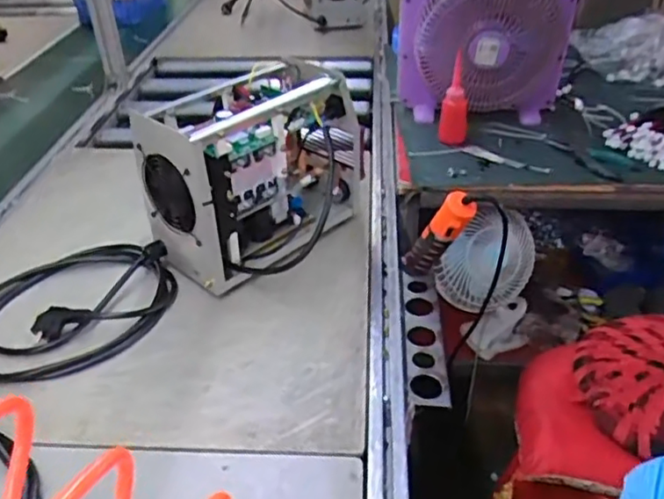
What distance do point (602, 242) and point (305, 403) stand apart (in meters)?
1.048

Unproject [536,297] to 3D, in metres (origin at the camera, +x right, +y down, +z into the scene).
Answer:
(0.440, 0.103, 1.345)

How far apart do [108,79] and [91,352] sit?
95.3 centimetres

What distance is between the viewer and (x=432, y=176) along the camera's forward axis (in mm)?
1078

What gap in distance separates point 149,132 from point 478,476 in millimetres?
1045

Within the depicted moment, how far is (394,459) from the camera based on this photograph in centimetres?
65.0

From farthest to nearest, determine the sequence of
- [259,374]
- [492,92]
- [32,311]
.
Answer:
[492,92]
[32,311]
[259,374]

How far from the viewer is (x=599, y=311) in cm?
136.9

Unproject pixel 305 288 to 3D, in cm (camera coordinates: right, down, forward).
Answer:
(-3.7, 5.4, 86.0)

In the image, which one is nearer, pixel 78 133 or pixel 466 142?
pixel 466 142

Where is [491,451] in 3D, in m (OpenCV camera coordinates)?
(0.353, 0.449, 1.382)

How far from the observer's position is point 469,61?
114.0 cm

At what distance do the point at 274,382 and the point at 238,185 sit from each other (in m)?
0.269

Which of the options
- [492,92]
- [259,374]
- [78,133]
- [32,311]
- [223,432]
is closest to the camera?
[223,432]

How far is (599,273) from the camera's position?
56.94 inches

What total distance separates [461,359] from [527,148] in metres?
0.450

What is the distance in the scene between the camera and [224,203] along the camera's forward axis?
32.25 inches

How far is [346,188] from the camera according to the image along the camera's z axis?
103.1cm

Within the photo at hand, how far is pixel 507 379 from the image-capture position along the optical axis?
1296mm

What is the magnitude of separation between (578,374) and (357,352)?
0.390m

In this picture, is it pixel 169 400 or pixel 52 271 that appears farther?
pixel 52 271

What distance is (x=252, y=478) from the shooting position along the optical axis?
2.089ft

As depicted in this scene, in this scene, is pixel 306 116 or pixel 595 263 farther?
pixel 595 263
